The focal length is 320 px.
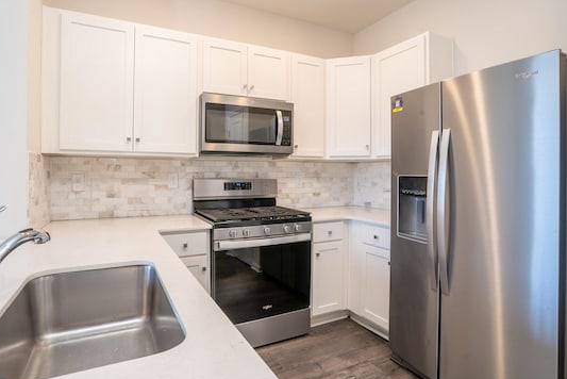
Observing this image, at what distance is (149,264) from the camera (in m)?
1.23

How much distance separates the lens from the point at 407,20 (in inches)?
112

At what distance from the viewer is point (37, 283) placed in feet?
3.54

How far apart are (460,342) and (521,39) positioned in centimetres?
194

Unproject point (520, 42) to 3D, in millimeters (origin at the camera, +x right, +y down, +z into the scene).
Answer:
(1568, -979, 2123)

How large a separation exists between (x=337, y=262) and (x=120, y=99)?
80.8 inches

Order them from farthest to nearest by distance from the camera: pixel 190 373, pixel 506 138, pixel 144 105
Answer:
1. pixel 144 105
2. pixel 506 138
3. pixel 190 373

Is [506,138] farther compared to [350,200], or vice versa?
[350,200]

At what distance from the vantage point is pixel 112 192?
238cm

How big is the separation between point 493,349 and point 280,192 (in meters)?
1.93

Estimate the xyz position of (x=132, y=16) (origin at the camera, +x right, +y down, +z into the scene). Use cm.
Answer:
(-119, -137, 241)

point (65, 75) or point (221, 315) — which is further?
point (65, 75)

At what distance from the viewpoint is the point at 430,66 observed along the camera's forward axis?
2355 mm

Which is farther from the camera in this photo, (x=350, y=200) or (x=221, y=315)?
(x=350, y=200)

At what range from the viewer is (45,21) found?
188 centimetres

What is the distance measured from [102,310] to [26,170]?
36.4 inches

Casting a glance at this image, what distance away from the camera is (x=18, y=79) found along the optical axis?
5.05ft

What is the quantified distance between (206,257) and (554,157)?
1.90 m

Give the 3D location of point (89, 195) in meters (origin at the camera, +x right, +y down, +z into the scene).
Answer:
(-1.44, 0.04, 2.31)

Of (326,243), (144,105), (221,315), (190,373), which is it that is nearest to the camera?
(190,373)

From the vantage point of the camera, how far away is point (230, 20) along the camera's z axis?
9.10 feet

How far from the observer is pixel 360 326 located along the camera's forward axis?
2697 millimetres

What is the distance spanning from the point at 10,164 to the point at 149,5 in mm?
1664
